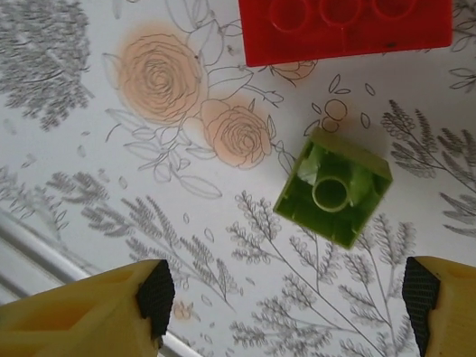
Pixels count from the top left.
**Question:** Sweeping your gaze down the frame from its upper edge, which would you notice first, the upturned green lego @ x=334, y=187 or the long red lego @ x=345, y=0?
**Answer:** The long red lego.

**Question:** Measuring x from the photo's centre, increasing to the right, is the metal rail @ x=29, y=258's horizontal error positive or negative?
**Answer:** Negative.

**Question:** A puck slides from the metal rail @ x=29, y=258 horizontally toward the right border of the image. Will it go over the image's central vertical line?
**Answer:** Yes.

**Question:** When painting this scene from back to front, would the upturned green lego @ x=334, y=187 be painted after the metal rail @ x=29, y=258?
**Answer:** Yes.

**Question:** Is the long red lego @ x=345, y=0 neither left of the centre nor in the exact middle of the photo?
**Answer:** Yes.

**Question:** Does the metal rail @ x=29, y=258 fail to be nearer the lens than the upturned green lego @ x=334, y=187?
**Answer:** Yes.

